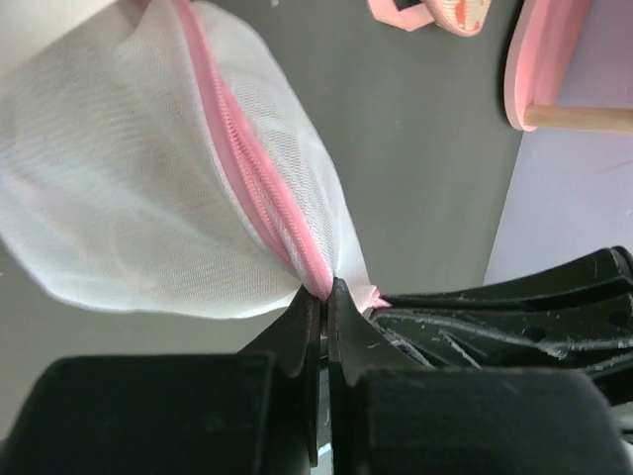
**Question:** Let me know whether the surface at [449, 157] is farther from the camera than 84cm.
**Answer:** no

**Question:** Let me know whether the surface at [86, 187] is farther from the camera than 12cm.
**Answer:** yes

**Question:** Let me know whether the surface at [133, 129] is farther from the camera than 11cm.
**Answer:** yes

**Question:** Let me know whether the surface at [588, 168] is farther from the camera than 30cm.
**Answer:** yes

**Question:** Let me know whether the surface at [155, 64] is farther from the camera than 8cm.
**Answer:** yes

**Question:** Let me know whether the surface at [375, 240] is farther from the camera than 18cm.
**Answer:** yes

